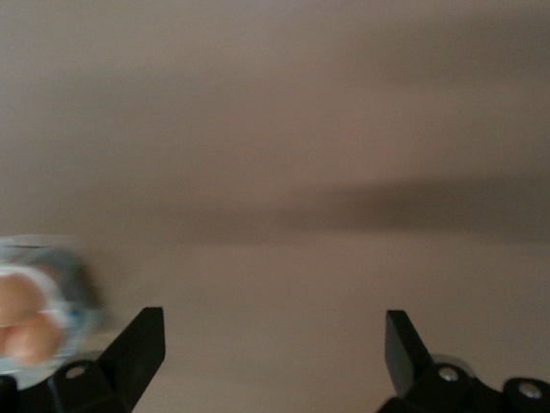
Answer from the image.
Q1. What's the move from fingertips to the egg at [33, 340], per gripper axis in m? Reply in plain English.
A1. About 0.209 metres to the left, 0.087 metres down and 0.134 metres forward.

